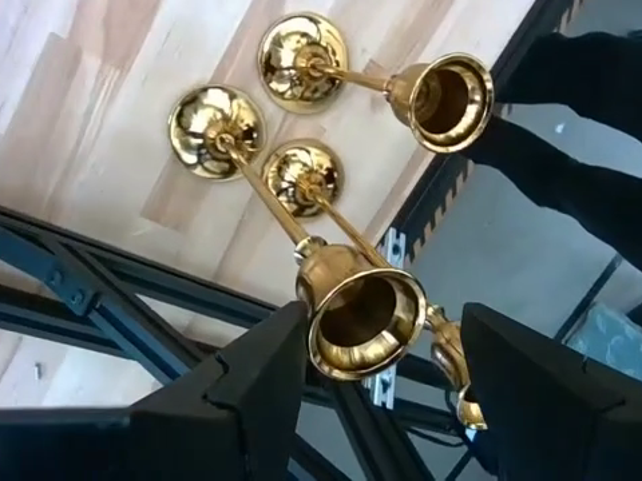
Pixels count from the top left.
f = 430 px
(1) Work out how far point (296, 36) is from the camera's viewpoint.
Options: 158 mm | 86 mm | 292 mm
Solution: 292 mm
(2) Measure the straight-line distance from point (361, 48) to the black frame rail seen at (75, 279).
Options: 543 mm | 247 mm | 366 mm
Solution: 247 mm
(3) Tell me if the black frame rail seen at (75, 279) is nearer to the camera than 200 mm.
Options: Yes | No
Solution: No
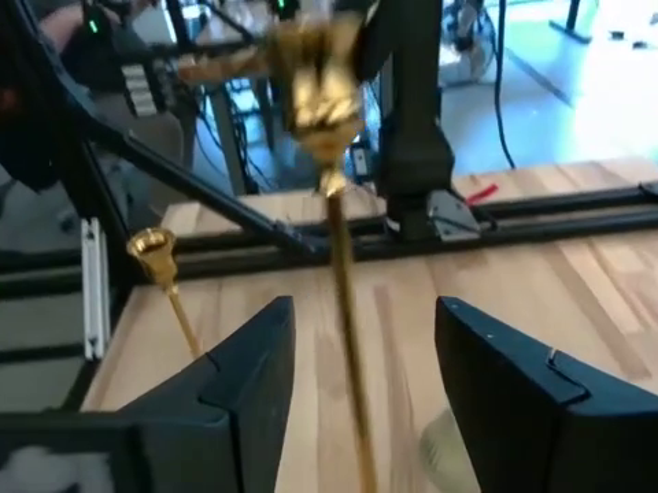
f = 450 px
(4) Work out how far point (254, 244) is from the camera's viewpoint.
Options: 2739 mm | 1274 mm | 276 mm | 593 mm
Solution: 593 mm
(5) Measure the straight-line distance from point (459, 455) to point (254, 244).
Options: 741 mm | 361 mm | 1519 mm
Solution: 361 mm
(6) Tell me if point (61, 117) is nearer to the camera than 200 mm.
Options: No | Yes
Solution: No
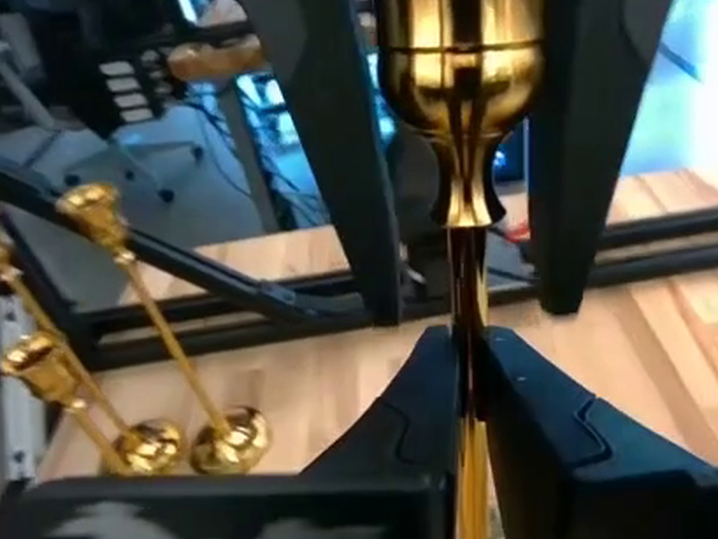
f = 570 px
(7) Work out how far point (359, 427) is from the camera's viewpoint.
Options: 69 mm | 127 mm
Solution: 69 mm
(8) Measure the straight-line distance from point (371, 204) to the thin stem seen at (466, 299).
Options: 15 mm | 27 mm | 8 mm
Solution: 27 mm
(9) Tell me if the thin stem seen at (466, 299) is nearer to the camera than 70 mm.
Options: Yes | No
Solution: No
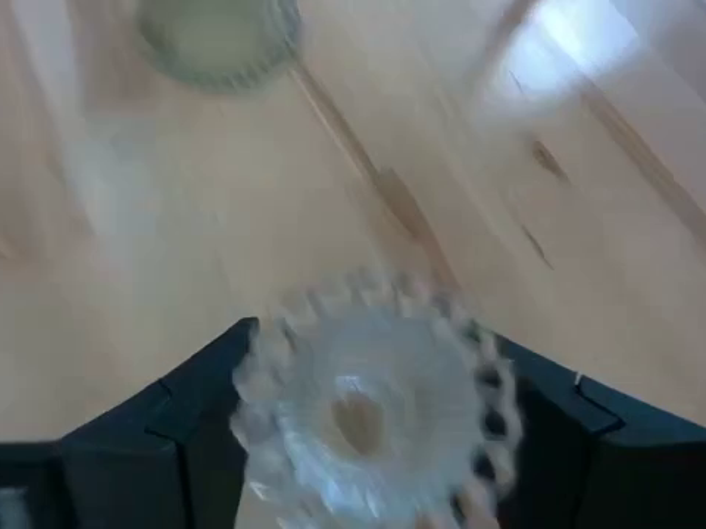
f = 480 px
(10) Work out how far point (499, 30) is from the camera's viewpoint.
Options: 424 mm | 214 mm | 841 mm | 108 mm
Solution: 214 mm
(11) Measure the straight-line distance from point (359, 275) to point (191, 210).
Options: 37 mm | 103 mm | 61 mm | 172 mm
Solution: 61 mm
(12) Tell me if point (352, 157) is nearer to the camera than 300 mm.
Options: No | Yes
Solution: Yes
